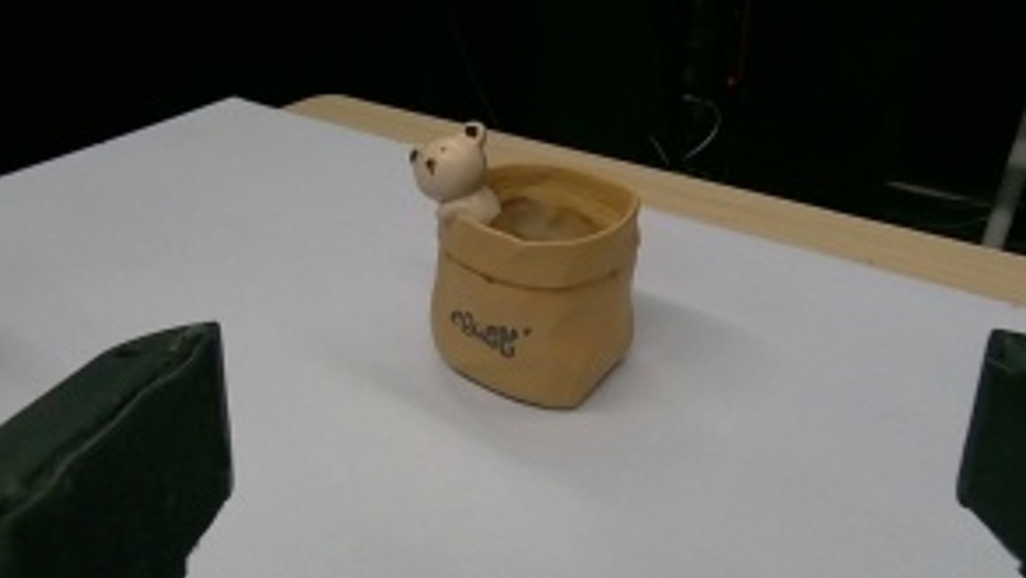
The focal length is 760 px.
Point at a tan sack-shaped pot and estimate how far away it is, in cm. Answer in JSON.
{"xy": [534, 292], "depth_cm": 27.7}
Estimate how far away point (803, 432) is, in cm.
28.6
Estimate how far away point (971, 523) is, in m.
0.246
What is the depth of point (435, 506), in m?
0.266
